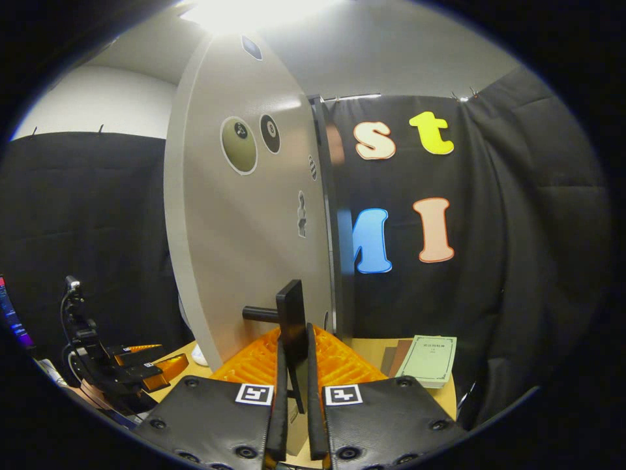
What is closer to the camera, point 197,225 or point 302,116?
point 197,225

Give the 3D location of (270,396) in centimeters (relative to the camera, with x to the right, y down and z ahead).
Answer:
(-1.4, 6.8, 5.4)

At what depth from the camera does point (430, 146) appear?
83.6cm

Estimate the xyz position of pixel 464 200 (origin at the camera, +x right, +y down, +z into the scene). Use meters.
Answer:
(0.725, -0.191, 0.784)

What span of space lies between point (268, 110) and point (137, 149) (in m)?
1.132

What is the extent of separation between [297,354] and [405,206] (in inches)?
34.70

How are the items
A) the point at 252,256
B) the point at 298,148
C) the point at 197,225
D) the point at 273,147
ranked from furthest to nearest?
1. the point at 298,148
2. the point at 273,147
3. the point at 252,256
4. the point at 197,225

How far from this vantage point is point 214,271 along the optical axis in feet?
0.322

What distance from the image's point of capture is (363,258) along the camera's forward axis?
87.1 centimetres

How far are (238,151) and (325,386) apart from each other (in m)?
0.159

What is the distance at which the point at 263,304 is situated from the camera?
0.141 meters

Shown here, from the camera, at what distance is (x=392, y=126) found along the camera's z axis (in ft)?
2.883

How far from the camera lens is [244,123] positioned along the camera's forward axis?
0.434 feet

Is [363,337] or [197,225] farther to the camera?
[363,337]

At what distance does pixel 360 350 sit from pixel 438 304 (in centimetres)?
42.3

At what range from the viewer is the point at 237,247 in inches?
4.72

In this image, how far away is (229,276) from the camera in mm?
110

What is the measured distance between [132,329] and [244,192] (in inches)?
46.18

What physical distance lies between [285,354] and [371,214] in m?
0.837

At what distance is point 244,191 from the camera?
0.132 metres

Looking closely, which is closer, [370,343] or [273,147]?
[273,147]

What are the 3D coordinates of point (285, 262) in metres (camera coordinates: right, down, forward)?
(-0.025, 0.029, 0.190)

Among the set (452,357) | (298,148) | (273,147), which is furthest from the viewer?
(452,357)
